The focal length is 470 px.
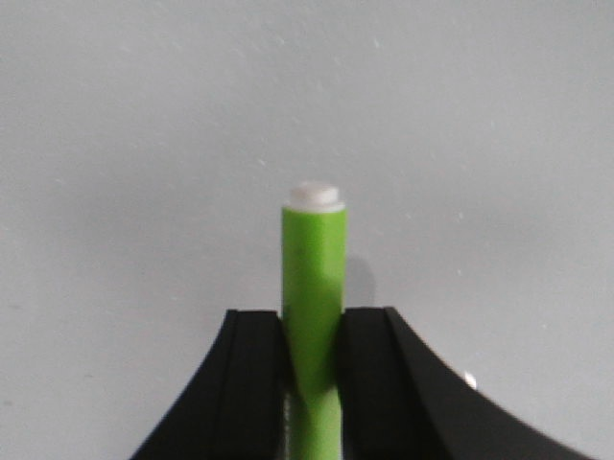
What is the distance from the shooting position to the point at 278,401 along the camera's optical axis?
0.295 feet

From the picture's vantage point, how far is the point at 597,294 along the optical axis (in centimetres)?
14.2

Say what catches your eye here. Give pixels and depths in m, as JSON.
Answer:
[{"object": "marker", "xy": [312, 316], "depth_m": 0.105}]

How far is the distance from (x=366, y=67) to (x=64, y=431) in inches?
6.13

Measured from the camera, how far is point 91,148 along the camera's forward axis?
0.499 ft

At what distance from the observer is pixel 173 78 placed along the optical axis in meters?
0.147

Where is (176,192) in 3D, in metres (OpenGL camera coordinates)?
(-0.041, 0.009, -0.151)

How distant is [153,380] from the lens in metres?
0.158

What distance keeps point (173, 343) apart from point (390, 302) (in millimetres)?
72

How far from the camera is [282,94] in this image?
14.5cm

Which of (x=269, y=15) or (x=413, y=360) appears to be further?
(x=269, y=15)

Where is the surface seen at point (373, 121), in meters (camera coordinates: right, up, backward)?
(0.021, 0.030, -0.143)

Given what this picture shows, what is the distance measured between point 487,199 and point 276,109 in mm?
69

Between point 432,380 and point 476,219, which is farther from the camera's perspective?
point 476,219

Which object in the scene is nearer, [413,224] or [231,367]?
[231,367]

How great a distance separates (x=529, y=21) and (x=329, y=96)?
0.197 feet

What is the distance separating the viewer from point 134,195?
152mm

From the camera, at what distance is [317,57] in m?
0.143
